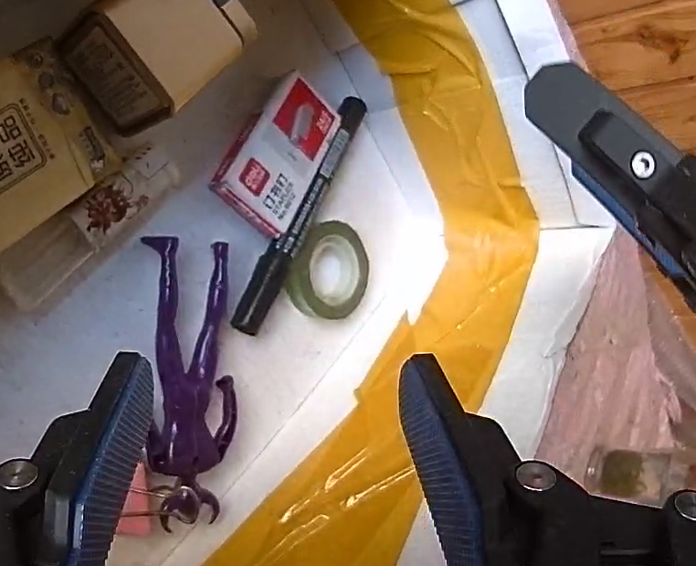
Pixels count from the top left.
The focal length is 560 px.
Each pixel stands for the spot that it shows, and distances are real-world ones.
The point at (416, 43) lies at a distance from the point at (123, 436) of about 227mm.
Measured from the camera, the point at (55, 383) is 182mm away.
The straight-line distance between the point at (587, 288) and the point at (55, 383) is 220mm.
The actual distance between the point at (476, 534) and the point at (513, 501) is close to 8mm.
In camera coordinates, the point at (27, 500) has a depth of 69mm.
